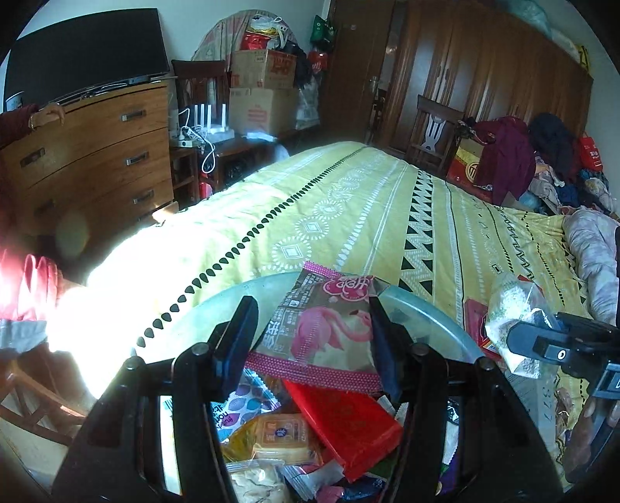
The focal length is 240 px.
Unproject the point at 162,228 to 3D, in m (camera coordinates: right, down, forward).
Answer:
(-0.279, -0.034, 0.399)

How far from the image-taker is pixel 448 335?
21.7cm

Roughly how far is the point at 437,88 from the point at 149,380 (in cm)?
217.1

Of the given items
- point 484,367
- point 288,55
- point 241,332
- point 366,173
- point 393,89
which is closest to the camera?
point 484,367

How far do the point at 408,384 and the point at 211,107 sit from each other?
1.492 m

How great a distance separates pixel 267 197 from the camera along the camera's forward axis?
559mm

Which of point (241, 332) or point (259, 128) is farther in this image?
point (259, 128)

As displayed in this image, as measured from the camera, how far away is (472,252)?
58.3 cm

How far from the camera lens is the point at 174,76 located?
904mm

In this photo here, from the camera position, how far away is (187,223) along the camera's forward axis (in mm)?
430

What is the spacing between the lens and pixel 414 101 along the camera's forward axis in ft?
5.046

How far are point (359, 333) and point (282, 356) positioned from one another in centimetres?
3.6

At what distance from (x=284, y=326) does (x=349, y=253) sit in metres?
0.368

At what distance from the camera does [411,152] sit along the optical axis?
5.567 ft

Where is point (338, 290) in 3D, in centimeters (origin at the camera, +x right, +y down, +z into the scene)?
(1.7, 2.5, 12.9)

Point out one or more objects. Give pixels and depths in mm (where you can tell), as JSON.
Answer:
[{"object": "pink flamingo snack packet", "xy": [322, 329]}, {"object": "yellow patterned cover", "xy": [349, 209], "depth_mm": 596}, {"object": "clear round basin", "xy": [446, 325]}]

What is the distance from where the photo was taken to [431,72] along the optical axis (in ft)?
4.368

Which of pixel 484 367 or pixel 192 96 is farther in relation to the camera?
pixel 192 96
